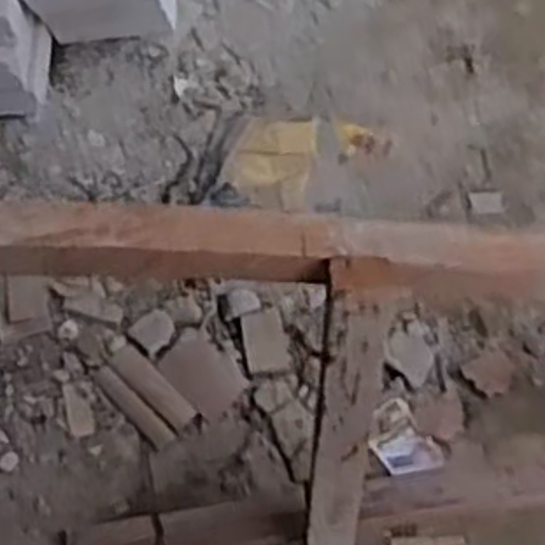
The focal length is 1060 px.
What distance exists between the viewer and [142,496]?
146.4 cm

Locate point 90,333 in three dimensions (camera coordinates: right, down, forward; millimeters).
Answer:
(-271, 91, 1564)

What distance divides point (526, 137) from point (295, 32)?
399mm

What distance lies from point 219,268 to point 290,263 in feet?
0.212

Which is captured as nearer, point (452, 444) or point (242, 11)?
point (452, 444)

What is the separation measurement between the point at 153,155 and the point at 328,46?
0.328 metres

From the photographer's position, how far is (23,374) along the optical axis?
154.4 centimetres

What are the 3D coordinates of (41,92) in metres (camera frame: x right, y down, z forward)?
(-0.368, -0.287, 1.658)

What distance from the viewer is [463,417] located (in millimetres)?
1518

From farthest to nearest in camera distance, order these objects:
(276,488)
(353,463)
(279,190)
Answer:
(279,190), (276,488), (353,463)

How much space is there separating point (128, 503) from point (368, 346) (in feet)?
1.907

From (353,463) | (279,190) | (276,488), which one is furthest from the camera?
(279,190)

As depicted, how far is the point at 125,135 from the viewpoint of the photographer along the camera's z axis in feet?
5.473

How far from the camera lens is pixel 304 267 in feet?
3.204

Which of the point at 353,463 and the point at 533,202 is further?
the point at 533,202

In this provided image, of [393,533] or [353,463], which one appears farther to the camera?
[393,533]

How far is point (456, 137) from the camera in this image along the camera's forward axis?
5.332 ft

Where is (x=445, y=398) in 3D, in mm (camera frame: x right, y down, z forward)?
(246, 179, 1524)

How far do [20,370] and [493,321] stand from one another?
698 millimetres

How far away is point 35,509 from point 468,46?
955 millimetres

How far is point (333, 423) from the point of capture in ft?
3.689

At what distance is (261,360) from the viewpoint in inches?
60.45

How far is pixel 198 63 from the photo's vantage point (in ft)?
5.549
